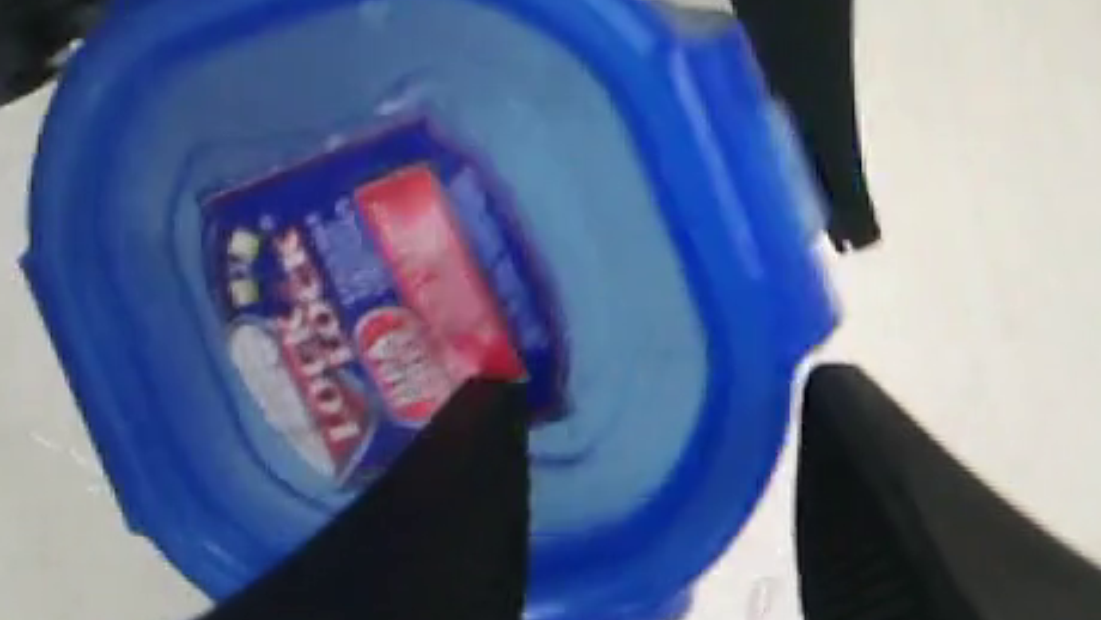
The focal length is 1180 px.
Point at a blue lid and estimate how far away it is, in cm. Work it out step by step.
Location: (374, 152)
Edge pixels: (94, 35), (748, 510)
Size in pixels = √((748 − 94)² + (510 − 35)²) = 808 px
Physical size ≈ 8.3 cm
Depth = focal length × physical size / size in pixels = 1180 × 8.3 / 808 = 12.1 cm
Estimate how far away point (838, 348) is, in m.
0.311
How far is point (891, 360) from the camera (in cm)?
31.3
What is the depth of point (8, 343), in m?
0.279
